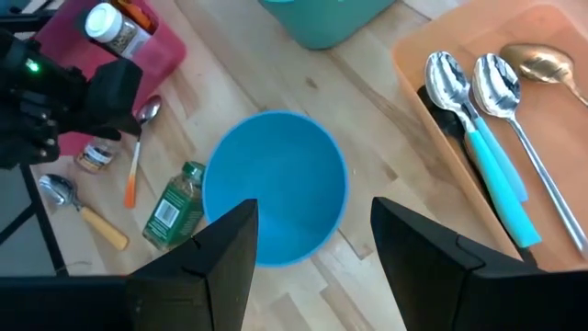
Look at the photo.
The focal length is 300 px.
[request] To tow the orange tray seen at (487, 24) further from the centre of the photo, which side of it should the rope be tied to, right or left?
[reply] Right.
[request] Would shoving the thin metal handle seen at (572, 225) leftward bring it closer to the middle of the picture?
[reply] Yes.
